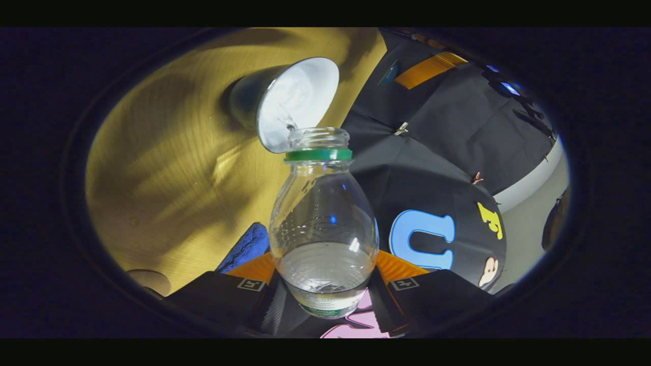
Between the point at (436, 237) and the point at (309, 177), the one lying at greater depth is the point at (436, 237).
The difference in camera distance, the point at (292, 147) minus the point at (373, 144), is -0.558 m.
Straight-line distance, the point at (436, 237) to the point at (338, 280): 0.564 m.
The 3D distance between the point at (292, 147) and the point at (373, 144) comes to 0.625 m.
